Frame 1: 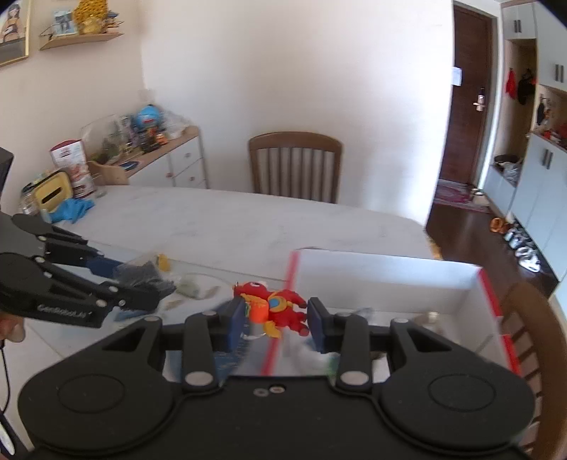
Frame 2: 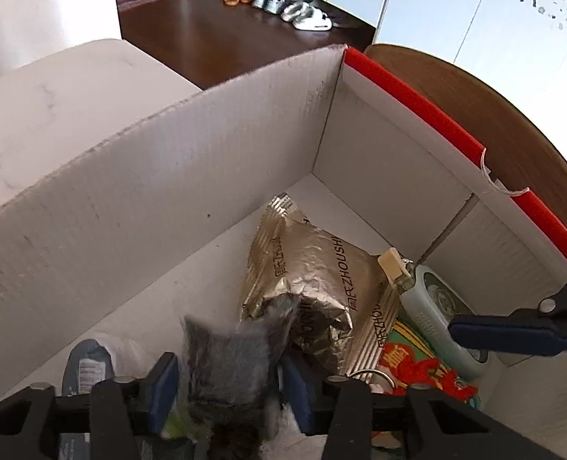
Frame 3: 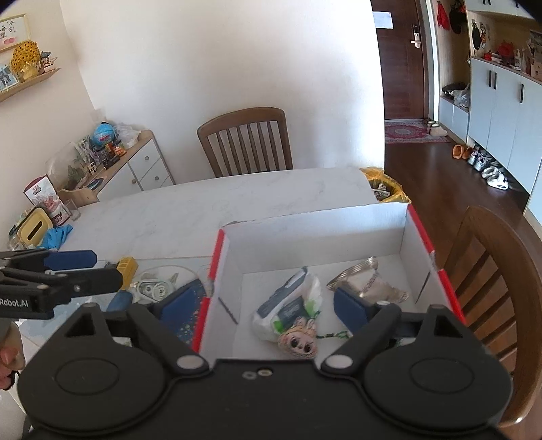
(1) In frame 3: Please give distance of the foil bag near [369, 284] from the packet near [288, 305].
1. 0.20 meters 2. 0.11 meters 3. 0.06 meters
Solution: 2
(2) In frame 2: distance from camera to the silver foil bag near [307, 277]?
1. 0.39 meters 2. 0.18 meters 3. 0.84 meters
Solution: 2
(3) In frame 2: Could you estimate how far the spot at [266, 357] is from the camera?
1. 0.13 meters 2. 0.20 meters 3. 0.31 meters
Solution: 1
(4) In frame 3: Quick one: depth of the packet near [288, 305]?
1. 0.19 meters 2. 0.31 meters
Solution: 2
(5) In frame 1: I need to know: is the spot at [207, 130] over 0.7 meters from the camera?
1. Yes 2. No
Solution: 1
